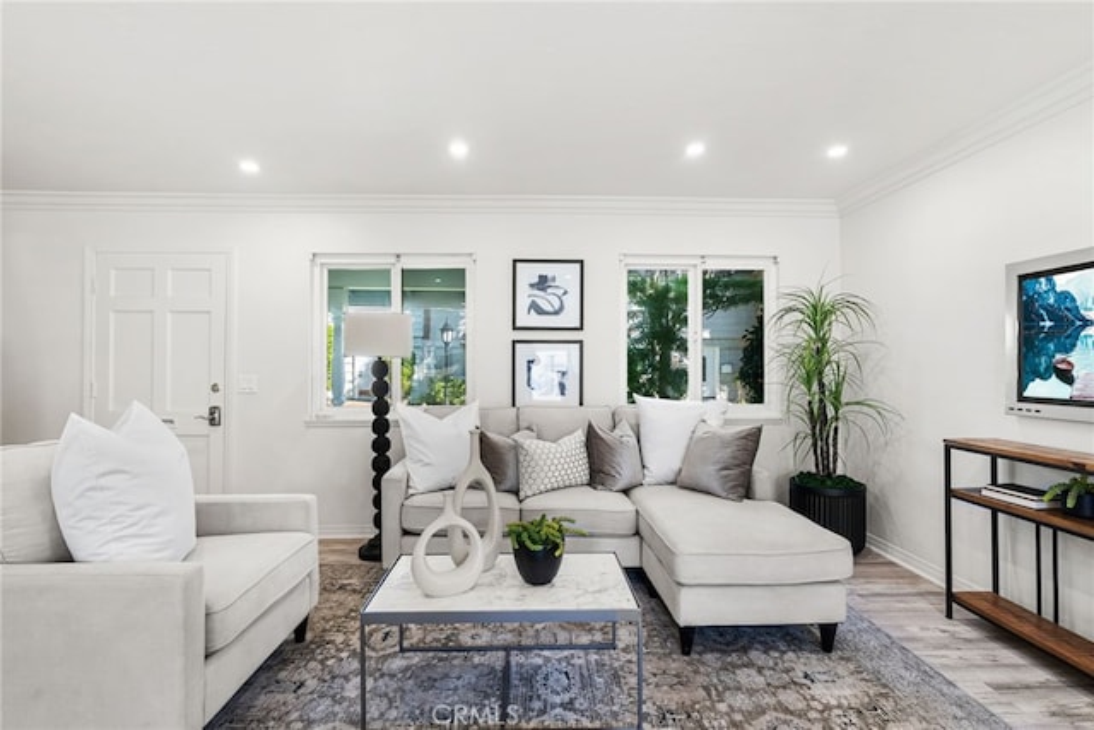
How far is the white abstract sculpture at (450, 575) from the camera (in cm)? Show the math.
Edge pixels: (450, 496), (449, 596)
Physical span ≈ 35.1 cm
Span in pixels = √((450 − 449)² + (596 − 496)²) = 100 px
Focal length ≈ 540 px
Distance = focal length × physical span / span in pixels = 540 × 35.1 / 100 = 189.5 cm
